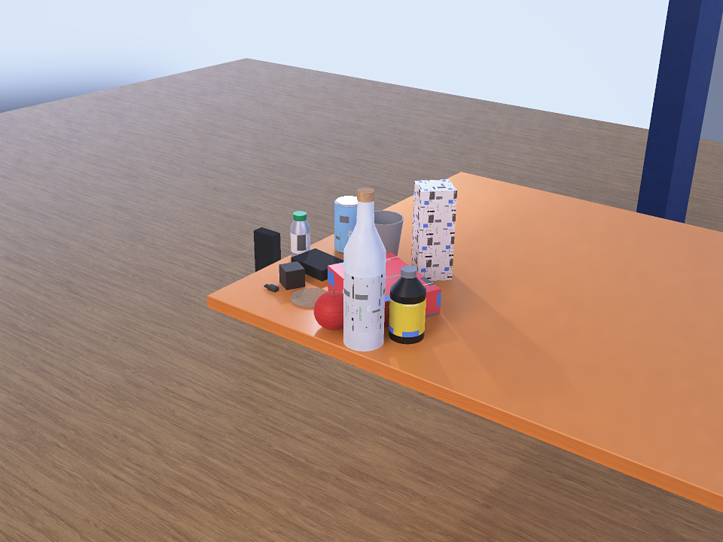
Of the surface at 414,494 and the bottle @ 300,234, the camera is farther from the surface at 414,494.
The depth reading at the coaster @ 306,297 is 5.9 feet.
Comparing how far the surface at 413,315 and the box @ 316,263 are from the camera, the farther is the box @ 316,263.
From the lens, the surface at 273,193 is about 15.2 feet away.
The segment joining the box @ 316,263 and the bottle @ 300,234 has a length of 0.3 feet.
